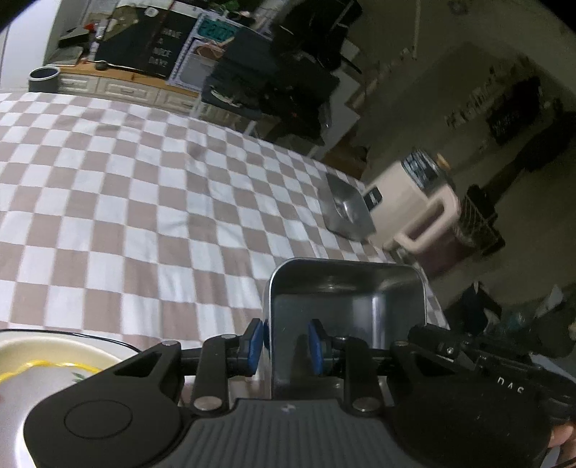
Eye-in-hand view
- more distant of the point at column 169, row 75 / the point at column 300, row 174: The point at column 169, row 75.
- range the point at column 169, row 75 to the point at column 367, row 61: 1.47 m.
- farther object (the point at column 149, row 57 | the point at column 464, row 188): The point at column 464, row 188.
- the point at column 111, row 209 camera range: 0.25 m.
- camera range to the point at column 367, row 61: 1.59 m.
